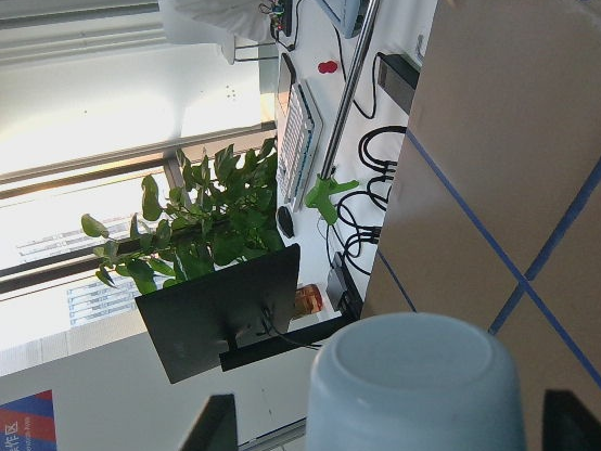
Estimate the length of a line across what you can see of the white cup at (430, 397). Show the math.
Physical size ≈ 5.6 cm
Edges: (309, 397), (519, 397)
Size in the image = 519 − 309 = 210 px
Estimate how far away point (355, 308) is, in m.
1.141
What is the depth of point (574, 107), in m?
0.381
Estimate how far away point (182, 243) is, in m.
2.919
